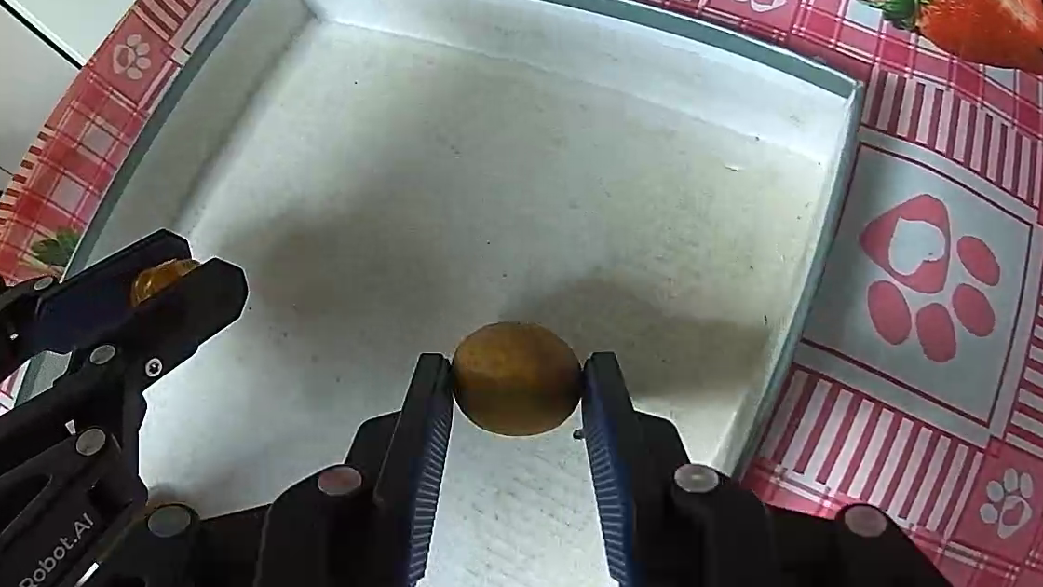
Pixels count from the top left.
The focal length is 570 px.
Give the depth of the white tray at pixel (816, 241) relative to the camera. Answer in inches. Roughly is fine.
4 in

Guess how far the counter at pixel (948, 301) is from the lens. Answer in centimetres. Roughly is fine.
12 cm

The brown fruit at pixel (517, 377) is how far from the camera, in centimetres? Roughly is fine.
11 cm

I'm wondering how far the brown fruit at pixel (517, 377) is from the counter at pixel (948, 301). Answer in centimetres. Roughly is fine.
12 cm

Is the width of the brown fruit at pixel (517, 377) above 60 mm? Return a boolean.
False

